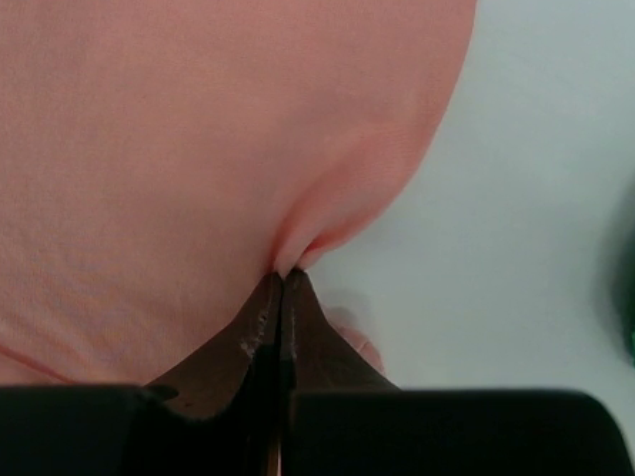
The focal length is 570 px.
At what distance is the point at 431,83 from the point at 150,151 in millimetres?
72

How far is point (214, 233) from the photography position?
0.145 meters

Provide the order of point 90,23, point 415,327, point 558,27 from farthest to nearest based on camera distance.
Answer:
point 415,327 > point 558,27 > point 90,23

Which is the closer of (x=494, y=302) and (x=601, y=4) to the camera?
(x=601, y=4)

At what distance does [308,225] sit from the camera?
0.149 meters

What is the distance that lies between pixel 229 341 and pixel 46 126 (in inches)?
2.74

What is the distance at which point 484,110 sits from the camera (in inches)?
5.78

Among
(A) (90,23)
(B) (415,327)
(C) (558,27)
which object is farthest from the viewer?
(B) (415,327)

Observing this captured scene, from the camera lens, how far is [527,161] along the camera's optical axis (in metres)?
0.156

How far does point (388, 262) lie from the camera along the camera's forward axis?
159mm

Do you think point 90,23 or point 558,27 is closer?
point 90,23

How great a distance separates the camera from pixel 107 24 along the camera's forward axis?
120mm

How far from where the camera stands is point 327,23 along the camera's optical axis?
0.430 feet

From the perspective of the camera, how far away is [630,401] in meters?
0.213

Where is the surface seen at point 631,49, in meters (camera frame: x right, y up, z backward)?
(0.085, 0.051, -0.150)

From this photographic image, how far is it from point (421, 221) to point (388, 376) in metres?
0.052

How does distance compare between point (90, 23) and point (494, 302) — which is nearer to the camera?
point (90, 23)

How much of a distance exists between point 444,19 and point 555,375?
12.8 centimetres

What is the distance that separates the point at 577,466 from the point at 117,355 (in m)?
0.140

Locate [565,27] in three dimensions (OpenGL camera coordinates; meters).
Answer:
(0.064, 0.054, -0.142)

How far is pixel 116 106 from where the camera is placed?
128 millimetres

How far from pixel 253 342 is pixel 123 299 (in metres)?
0.063

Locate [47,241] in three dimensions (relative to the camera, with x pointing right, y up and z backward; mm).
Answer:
(-66, -1, -137)
